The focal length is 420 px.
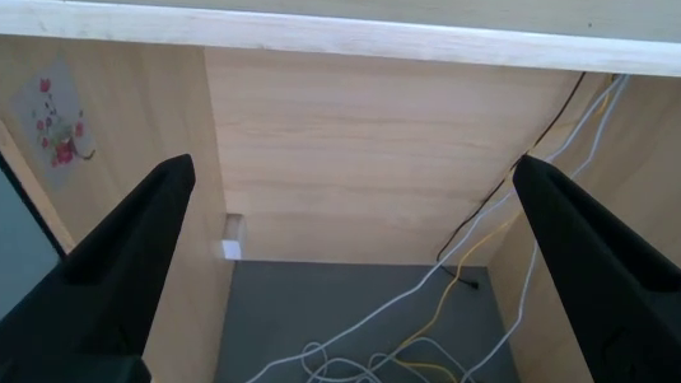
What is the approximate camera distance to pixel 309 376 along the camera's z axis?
1.01 metres

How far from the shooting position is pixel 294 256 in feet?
3.82

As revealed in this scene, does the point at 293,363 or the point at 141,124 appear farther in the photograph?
the point at 293,363

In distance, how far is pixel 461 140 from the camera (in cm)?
88.3

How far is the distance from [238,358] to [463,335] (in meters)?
0.58

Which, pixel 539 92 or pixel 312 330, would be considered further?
pixel 312 330

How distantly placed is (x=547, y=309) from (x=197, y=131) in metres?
0.85

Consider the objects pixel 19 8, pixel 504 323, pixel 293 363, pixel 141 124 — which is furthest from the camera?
pixel 504 323

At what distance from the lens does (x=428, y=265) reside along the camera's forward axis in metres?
1.22

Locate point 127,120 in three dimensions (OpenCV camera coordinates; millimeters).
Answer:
(-232, -77, 445)

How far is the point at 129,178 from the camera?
1.501 ft

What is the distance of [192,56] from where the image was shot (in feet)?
2.12

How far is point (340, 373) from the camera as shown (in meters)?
1.02

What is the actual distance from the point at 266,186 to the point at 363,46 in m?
0.75

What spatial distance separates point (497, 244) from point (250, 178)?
0.69m

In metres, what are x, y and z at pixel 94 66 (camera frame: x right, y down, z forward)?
(-0.225, -0.114, 0.372)

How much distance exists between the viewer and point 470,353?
3.556 ft

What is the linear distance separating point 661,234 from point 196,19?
782 millimetres

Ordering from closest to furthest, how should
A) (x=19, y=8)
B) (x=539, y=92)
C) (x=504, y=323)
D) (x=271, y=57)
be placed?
(x=19, y=8)
(x=271, y=57)
(x=539, y=92)
(x=504, y=323)

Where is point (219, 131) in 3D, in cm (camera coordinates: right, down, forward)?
(-24.2, -11.7, 82.1)

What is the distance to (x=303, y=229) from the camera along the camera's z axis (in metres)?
1.07

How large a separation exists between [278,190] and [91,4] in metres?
0.77

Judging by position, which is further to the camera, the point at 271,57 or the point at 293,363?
the point at 293,363
